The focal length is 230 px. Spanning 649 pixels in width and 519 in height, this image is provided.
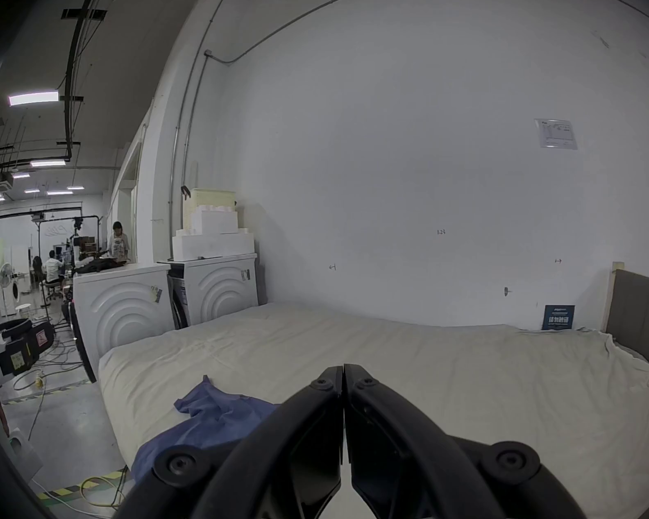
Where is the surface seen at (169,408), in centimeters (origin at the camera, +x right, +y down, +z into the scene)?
(-43.5, 39.6, 46.1)

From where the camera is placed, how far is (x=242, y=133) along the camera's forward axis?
6.148ft

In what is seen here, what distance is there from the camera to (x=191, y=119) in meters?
1.860

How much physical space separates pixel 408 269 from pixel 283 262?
0.890 m

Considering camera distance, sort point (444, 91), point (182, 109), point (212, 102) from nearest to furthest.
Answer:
point (444, 91) → point (182, 109) → point (212, 102)

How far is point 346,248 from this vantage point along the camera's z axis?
1354mm

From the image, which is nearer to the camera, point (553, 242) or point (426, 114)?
point (553, 242)

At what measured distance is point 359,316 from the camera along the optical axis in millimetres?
1230

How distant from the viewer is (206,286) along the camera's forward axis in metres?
1.312

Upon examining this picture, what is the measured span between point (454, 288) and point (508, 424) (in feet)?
2.529

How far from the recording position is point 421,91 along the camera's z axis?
3.268 feet

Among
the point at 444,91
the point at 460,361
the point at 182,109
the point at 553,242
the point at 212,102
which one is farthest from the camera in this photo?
the point at 212,102

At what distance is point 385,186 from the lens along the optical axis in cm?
118.4

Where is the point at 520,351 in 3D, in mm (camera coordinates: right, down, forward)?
(706, 337, 600)

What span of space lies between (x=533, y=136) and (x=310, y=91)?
4.746 feet

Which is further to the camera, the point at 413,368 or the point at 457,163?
the point at 457,163

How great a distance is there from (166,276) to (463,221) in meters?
1.557

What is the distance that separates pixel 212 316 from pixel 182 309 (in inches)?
7.60

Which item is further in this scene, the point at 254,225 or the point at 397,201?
the point at 254,225

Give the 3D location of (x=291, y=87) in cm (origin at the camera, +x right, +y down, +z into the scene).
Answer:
(-29.5, -135.1, 151.2)

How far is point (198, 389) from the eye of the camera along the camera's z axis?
1.816ft

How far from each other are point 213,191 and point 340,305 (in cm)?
122.6

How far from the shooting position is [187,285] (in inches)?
47.37
